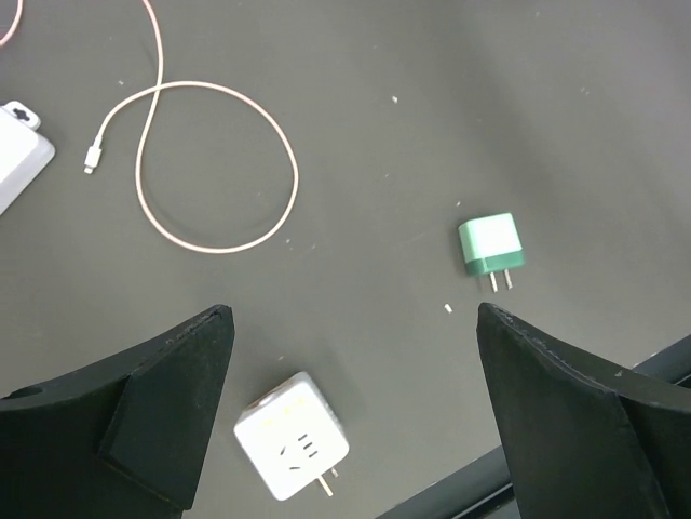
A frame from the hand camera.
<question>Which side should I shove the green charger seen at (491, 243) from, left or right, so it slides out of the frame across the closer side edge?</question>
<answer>Left</answer>
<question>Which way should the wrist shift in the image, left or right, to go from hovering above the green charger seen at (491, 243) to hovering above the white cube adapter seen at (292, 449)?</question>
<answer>Left</answer>
